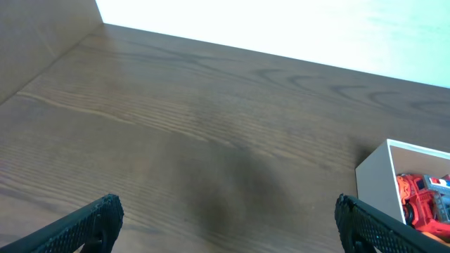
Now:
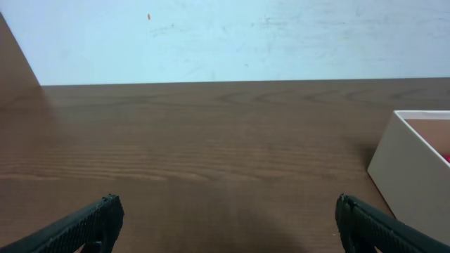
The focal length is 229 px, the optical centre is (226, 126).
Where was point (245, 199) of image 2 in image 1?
[260, 169]
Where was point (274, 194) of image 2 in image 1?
[282, 170]
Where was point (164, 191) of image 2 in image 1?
[206, 150]
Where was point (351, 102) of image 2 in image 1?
[371, 102]
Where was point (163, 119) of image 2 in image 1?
[208, 85]
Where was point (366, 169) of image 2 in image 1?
[355, 167]
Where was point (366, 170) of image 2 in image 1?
[355, 168]
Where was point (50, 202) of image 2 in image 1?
[130, 141]
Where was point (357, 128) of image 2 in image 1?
[364, 130]
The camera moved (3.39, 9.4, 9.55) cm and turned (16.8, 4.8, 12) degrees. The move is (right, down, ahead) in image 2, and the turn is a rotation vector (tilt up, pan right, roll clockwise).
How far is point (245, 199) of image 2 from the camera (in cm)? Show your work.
In image 1: (260, 169)
Lens distortion: small
Corrected for the turn = (260, 169) rotated by (-16.8, -4.8, -12) degrees = (259, 236)
Parallax in y = 236 - 199 = 37 px
Pixels from centre = 236 - 126 = 110 px
Depth = (focal length * move down - pixels from centre * move ahead) / parallax = (229 * 9.4 - 110 * 9.55) / 37 = (2152.6 - 1050.5) / 37 = 1102.1 / 37 = 29.8 cm
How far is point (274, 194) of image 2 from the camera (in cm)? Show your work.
In image 1: (282, 170)
Lens distortion: small
Corrected for the turn = (282, 170) rotated by (-16.8, -4.8, -12) degrees = (282, 232)
Parallax in y = 232 - 194 = 38 px
Pixels from centre = 232 - 126 = 106 px
Depth = (focal length * move down - pixels from centre * move ahead) / parallax = (229 * 9.4 - 106 * 9.55) / 38 = (2152.6 - 1012.3) / 38 = 1140.3 / 38 = 30.0 cm
